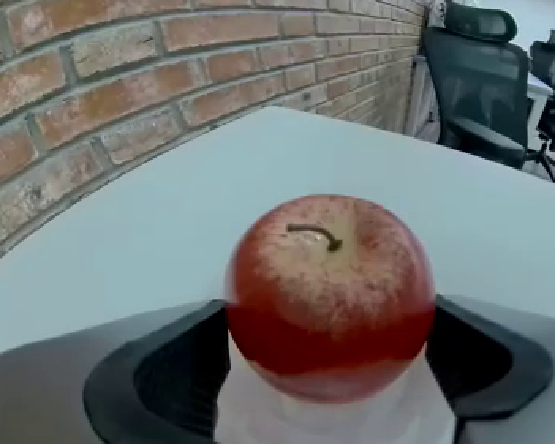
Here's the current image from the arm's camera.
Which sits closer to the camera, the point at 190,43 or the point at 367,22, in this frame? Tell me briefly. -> The point at 190,43.
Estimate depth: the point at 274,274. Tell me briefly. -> I'd say 81 millimeters.
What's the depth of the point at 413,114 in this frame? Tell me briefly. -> That's 1229 millimeters.
